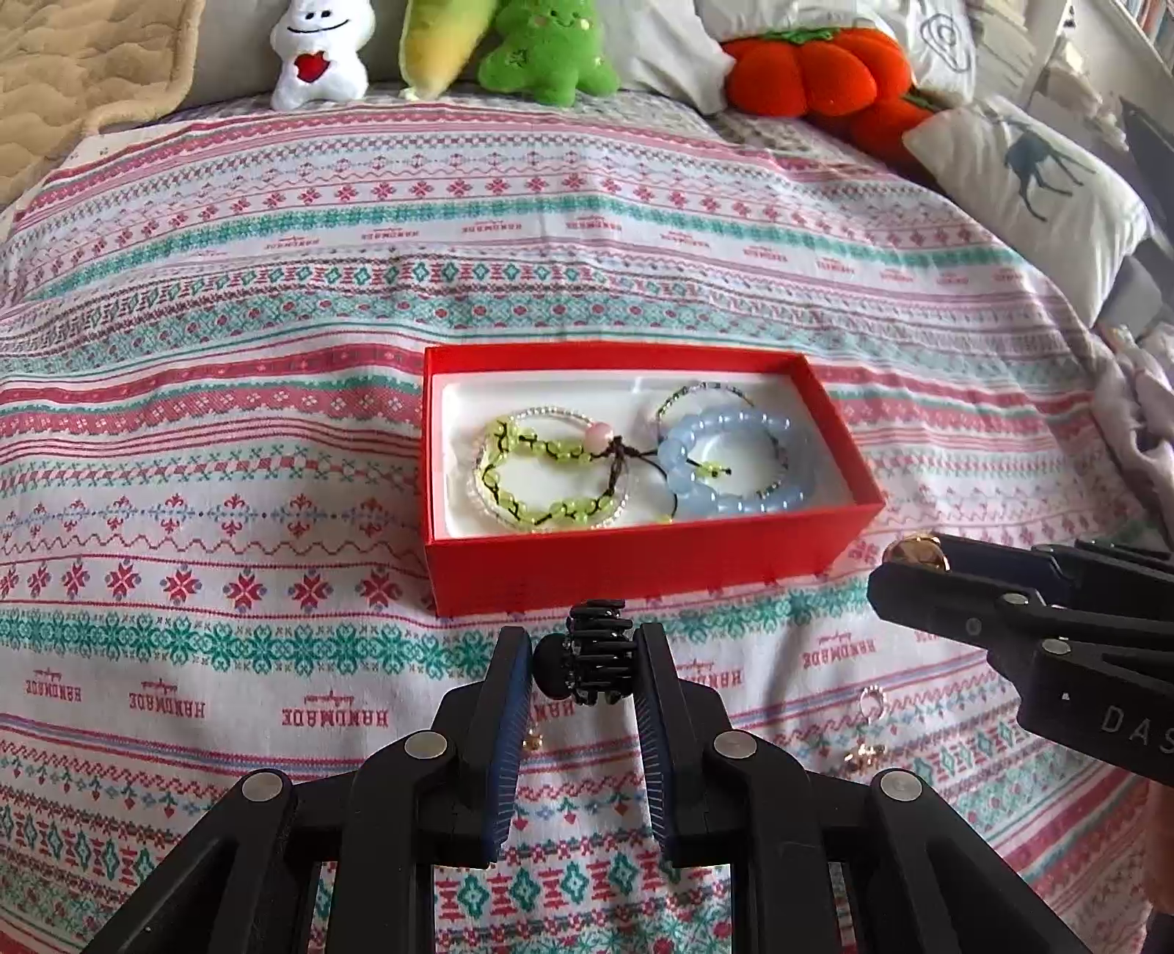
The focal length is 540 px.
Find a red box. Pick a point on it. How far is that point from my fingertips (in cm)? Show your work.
Where the fingertips would meet: pixel (587, 633), depth ≈ 13.1 cm
Red box: pixel (511, 571), depth ≈ 18.2 cm
Ahead = object depth − fingertip depth = 18.2 − 13.1 = 5.1 cm
Right of the fingertips ≈ -2.6 cm
Down from the fingertips ≈ -0.8 cm
Total distance = √(ahead² + right² + down²) = √(5.1² + (-2.6)² + (-0.8)²) = 5.8 cm
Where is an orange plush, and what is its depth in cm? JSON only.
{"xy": [850, 78], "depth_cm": 53.6}
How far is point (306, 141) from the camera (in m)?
0.333
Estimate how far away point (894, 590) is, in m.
0.139
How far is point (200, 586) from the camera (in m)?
0.173
